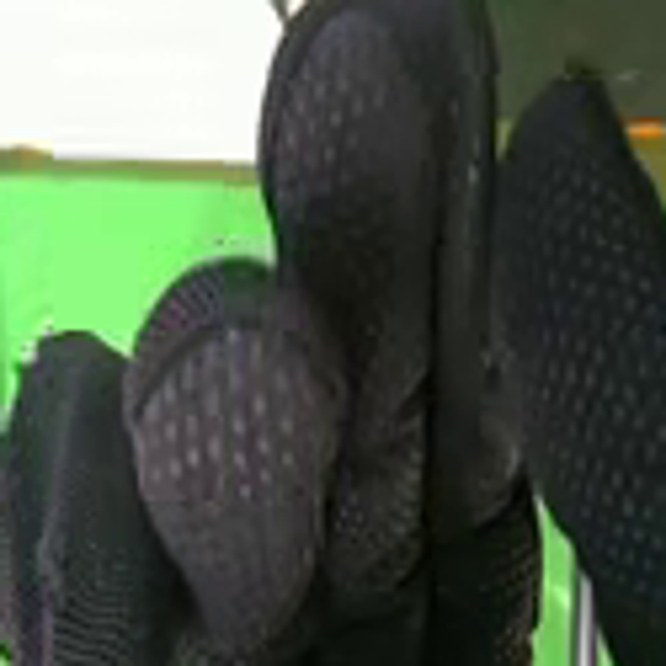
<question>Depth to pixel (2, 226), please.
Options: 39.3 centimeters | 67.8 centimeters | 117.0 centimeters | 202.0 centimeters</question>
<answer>117.0 centimeters</answer>
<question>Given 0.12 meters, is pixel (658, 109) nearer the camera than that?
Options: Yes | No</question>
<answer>No</answer>
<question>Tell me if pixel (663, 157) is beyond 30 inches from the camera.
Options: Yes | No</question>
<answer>No</answer>
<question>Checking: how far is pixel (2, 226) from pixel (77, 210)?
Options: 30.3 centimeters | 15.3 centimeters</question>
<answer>15.3 centimeters</answer>
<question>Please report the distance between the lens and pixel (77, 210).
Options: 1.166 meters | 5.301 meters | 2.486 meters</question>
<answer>1.166 meters</answer>
